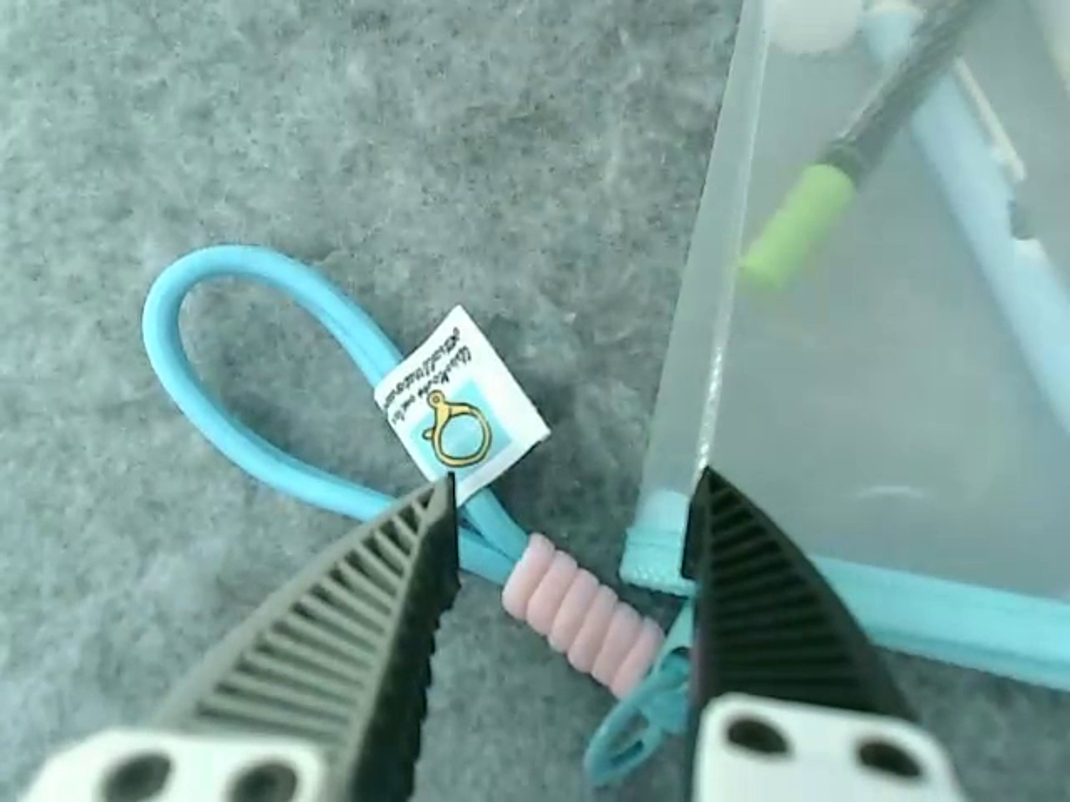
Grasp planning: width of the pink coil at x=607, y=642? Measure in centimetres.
The breadth of the pink coil at x=607, y=642 is about 1.5 cm.

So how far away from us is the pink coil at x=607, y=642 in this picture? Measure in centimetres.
The camera sees the pink coil at x=607, y=642 at a depth of 13.9 cm.

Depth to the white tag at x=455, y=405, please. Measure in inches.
The white tag at x=455, y=405 is at a depth of 6.0 in.

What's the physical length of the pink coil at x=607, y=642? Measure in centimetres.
A ruler laid along the pink coil at x=607, y=642 would read about 3.0 cm.

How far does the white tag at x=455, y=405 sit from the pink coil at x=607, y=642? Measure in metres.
The distance from the pink coil at x=607, y=642 to the white tag at x=455, y=405 is 0.054 m.

